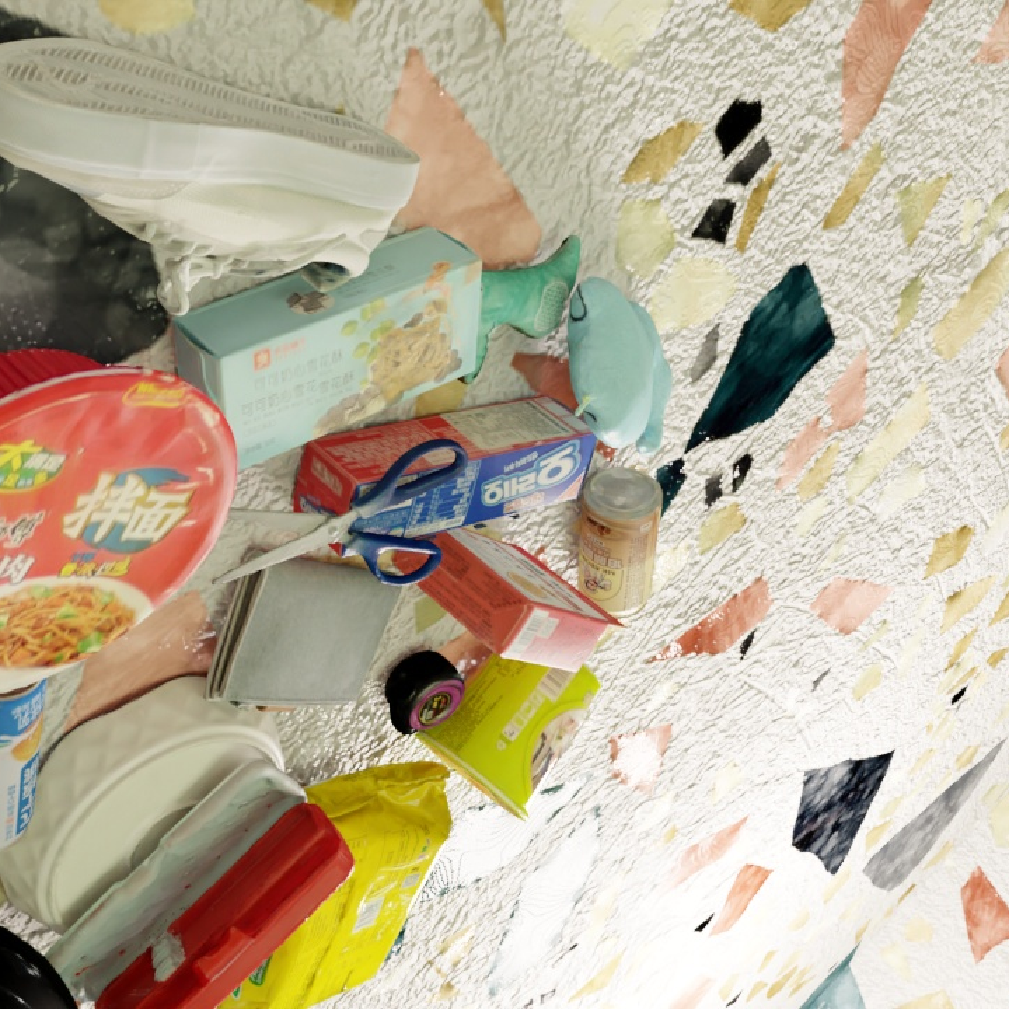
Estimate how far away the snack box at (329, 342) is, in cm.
69.8
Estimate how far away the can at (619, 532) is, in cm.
98.8
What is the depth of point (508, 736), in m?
0.942
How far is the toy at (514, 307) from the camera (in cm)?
78.7
